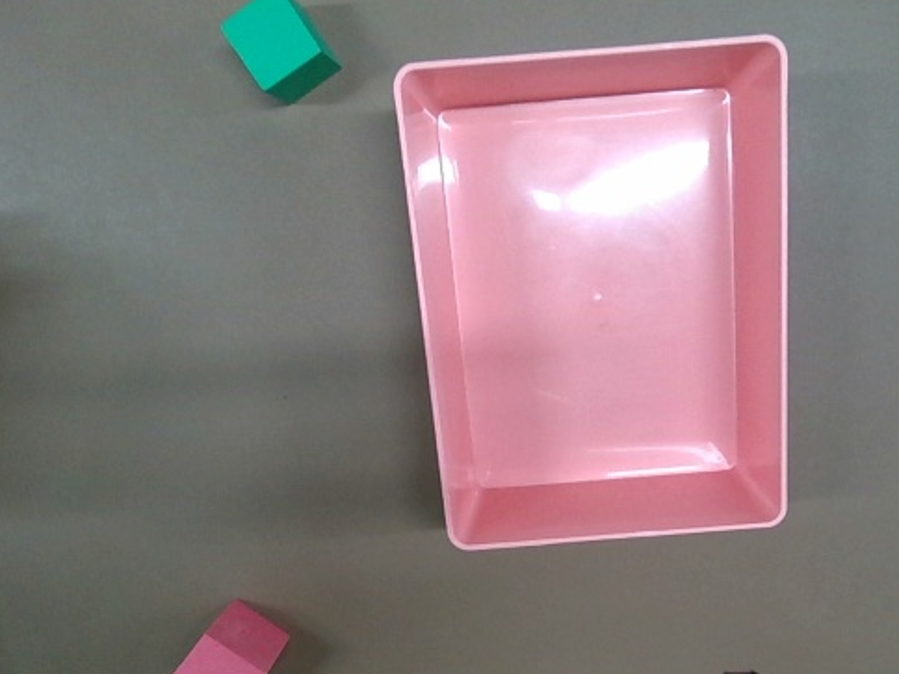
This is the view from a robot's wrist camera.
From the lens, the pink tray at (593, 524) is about 52.5 centimetres away.
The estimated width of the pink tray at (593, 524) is 24.2 centimetres.
